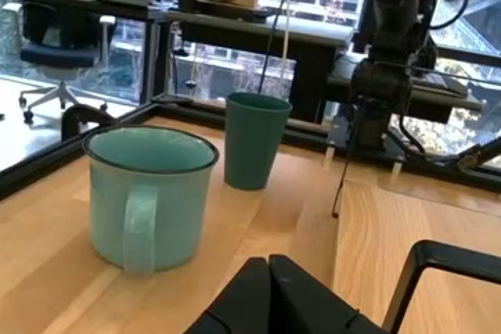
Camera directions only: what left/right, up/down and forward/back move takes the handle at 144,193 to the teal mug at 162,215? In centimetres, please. 1.1 cm to the right, 1.7 cm down, 1.9 cm forward
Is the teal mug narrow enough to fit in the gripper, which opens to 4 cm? no
